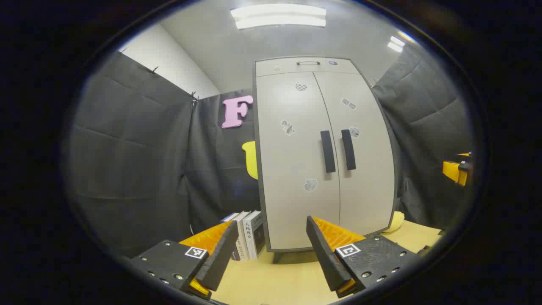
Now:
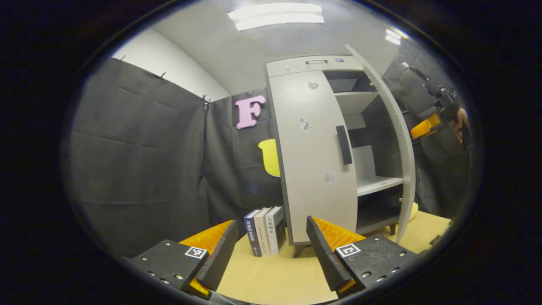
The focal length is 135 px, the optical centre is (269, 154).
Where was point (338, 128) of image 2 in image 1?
[322, 133]
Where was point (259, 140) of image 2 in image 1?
[243, 141]
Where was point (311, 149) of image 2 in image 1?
[292, 153]
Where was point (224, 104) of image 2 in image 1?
[211, 102]
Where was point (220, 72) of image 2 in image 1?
[213, 69]
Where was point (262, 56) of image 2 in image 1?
[257, 55]
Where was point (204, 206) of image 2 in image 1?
[185, 206]
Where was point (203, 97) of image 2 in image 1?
[192, 94]
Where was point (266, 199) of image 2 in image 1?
[247, 202]
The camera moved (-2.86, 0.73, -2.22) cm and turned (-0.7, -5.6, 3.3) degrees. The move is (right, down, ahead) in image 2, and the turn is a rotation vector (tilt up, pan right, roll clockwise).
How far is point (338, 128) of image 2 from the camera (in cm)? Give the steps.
In image 1: (322, 133)
Lens distortion: too large to triangulate
Depth by eye ≈ 43.2 cm
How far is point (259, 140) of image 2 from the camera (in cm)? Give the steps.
In image 1: (243, 141)
Lens distortion: small
With the camera's turn undone = (243, 141) rotated by (0.7, 5.6, -3.3) degrees = (256, 141)
Shift in x = 256 - 259 = -3 px, too small to triangulate
Depth by eye ≈ 106.2 cm
